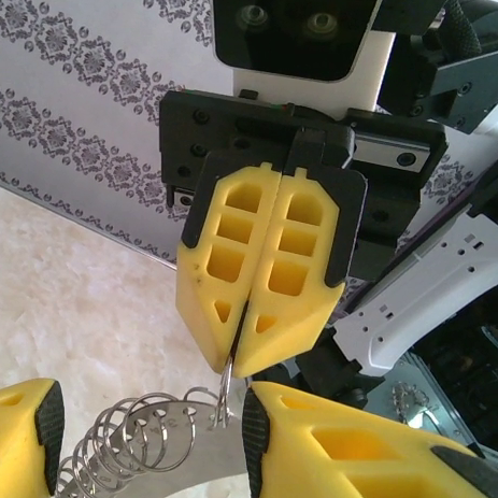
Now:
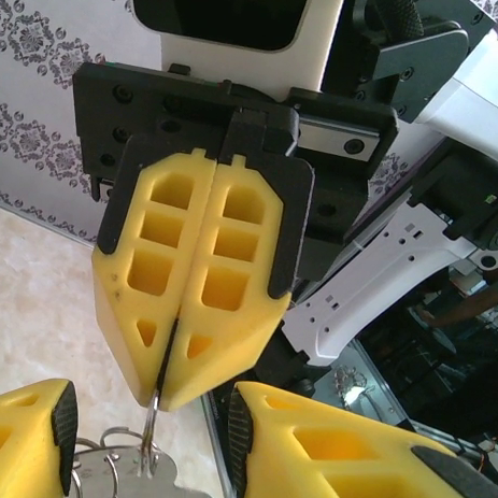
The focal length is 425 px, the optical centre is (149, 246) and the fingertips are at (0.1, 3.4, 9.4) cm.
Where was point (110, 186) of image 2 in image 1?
[184, 194]
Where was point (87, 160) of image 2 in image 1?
[165, 171]
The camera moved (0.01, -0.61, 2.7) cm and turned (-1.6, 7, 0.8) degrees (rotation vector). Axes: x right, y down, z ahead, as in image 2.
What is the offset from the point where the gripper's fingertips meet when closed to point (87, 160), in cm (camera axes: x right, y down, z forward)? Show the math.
Match in image 1: (165, 171)
Lens distortion: too large to triangulate
Estimated depth ≈ 15.9 cm
Right of the camera = (x − centre x) × depth / focal length = (87 − 149) × 15.9 / 425 = -2.3 cm
Down from the camera = (y − centre y) × depth / focal length = (160 − 246) × 15.9 / 425 = -3.2 cm
From the fingertips = (right, down, depth) − fingertips = (-2.3, -3.2, 15.9) − (0.1, 3.4, 9.4) = (-2.4, -6.6, 6.5) cm
Is that point where the fingertips would close? no
